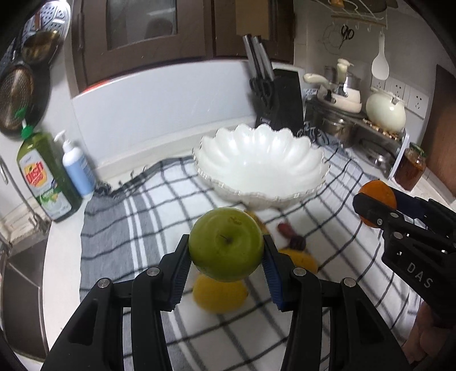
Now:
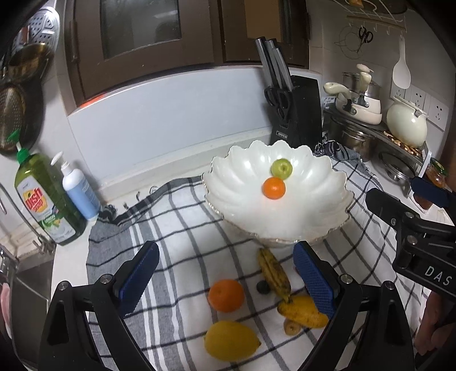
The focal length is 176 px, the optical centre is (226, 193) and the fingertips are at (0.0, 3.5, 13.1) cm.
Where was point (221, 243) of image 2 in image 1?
[208, 209]
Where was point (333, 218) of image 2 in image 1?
[311, 185]
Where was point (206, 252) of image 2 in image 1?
[195, 216]
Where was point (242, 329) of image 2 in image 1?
[229, 284]
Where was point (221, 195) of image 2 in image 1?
[210, 169]
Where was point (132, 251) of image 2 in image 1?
[126, 220]
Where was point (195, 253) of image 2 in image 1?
[185, 217]
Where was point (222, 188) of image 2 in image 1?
[210, 164]
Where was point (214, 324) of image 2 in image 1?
[201, 278]
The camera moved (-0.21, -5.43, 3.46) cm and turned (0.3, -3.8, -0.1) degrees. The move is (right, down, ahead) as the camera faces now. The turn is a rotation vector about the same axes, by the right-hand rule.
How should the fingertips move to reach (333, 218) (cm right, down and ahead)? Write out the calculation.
Match in image 1: (311, 185)
Lens distortion: too large to triangulate
Depth ≈ 25.9 cm
Right of the camera ≈ 18.5 cm
Down from the camera ≈ 4.1 cm
Offset = (right, down, depth) - fingertips = (18.5, 4.1, 25.9) - (0.0, 3.5, 13.1) = (18.5, 0.6, 12.8) cm
Between the fingers? no
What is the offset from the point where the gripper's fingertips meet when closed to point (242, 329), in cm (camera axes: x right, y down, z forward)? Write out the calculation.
Match in image 1: (229, 284)
Lens distortion: too large to triangulate
Depth ≈ 15.1 cm
Right of the camera ≈ 1.8 cm
Down from the camera ≈ 14.9 cm
Offset = (right, down, depth) - fingertips = (1.8, 14.9, 15.1) - (0.0, 3.5, 13.1) = (1.8, 11.4, 2.0) cm
Between the fingers? no
